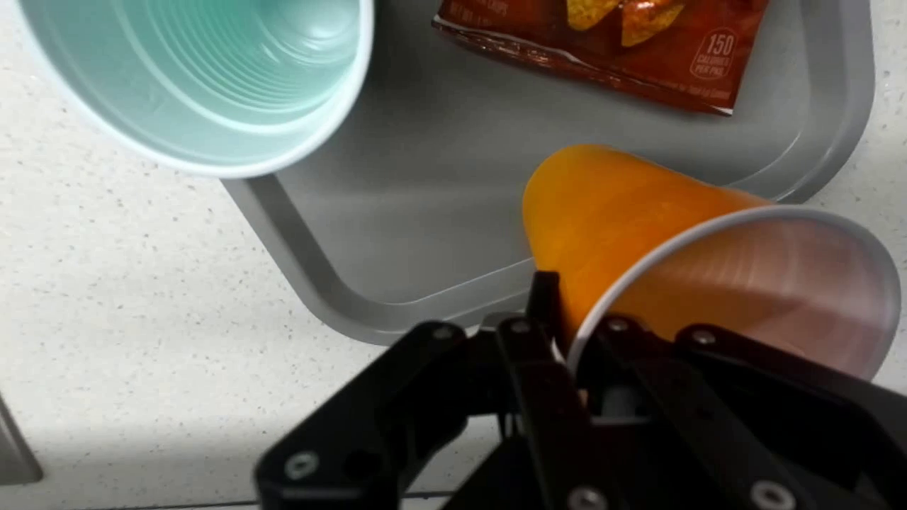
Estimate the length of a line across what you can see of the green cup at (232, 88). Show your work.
Actual size ≈ 8.1 cm
Edges: (62, 88), (360, 88)
Size in the image = 360 − 62 = 298 px
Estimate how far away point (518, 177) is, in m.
0.274
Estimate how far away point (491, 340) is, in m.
0.129
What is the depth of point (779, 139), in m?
0.265
